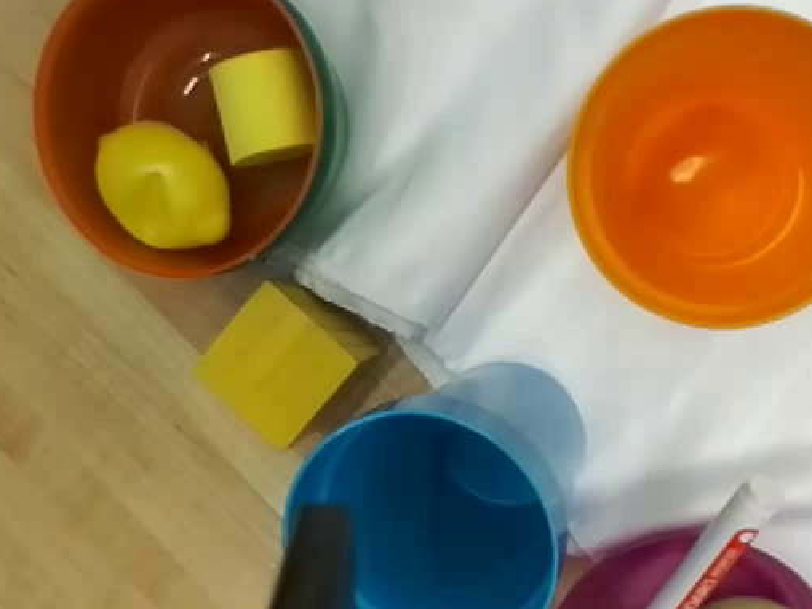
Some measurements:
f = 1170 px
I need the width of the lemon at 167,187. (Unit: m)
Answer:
I'd put it at 0.052 metres.
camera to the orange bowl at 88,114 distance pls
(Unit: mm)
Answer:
Close to 475 millimetres.
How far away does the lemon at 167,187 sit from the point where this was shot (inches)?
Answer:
It's 17.7 inches away.
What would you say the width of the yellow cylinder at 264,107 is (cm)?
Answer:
3.8 centimetres, roughly.
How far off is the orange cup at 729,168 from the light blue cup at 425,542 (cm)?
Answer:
About 17.6 centimetres apart.
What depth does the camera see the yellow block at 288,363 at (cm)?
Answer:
Close to 46.7 centimetres.
